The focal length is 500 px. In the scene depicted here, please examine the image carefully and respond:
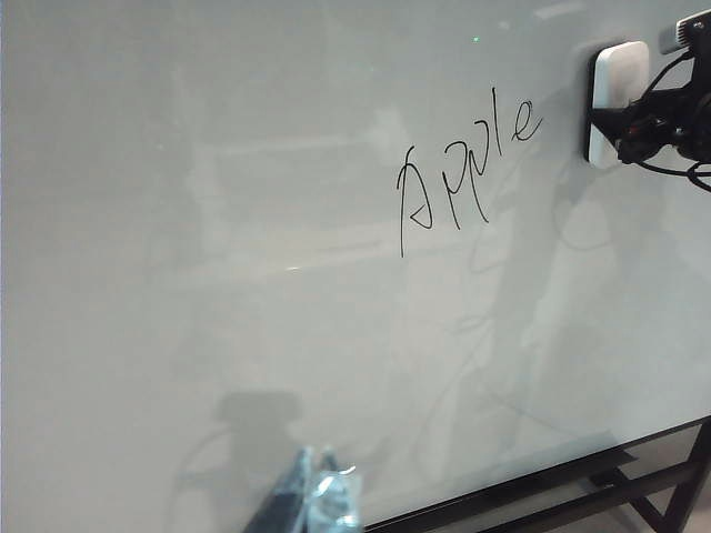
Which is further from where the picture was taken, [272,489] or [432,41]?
[272,489]

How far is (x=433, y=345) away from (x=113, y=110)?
43.4 centimetres

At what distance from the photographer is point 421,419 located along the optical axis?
688mm

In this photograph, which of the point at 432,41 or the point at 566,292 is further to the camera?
the point at 566,292

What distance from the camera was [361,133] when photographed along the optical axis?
19.25 inches

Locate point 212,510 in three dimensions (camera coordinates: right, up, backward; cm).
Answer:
(-18.8, -29.9, -62.6)

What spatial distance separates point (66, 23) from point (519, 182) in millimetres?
455

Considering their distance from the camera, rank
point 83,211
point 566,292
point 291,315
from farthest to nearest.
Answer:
point 566,292 → point 291,315 → point 83,211

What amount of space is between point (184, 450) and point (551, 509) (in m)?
0.569

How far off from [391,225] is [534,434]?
0.460 m

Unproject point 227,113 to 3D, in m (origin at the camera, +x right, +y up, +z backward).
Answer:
(-0.120, 0.134, -0.439)

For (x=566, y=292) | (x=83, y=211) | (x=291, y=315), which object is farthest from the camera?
(x=566, y=292)

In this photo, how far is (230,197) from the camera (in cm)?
47.1

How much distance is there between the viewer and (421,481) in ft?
2.442

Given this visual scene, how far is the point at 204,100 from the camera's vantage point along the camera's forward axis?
42.9cm

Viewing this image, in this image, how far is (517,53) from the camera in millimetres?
511

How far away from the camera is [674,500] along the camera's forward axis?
905 mm

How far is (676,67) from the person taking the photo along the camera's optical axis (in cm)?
57.1

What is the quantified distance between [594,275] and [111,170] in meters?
0.592

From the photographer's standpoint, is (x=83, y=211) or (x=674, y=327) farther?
(x=674, y=327)

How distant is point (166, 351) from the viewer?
0.515 meters

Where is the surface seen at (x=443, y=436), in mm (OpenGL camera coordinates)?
(112, -241, -720)

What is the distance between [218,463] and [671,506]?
0.816m
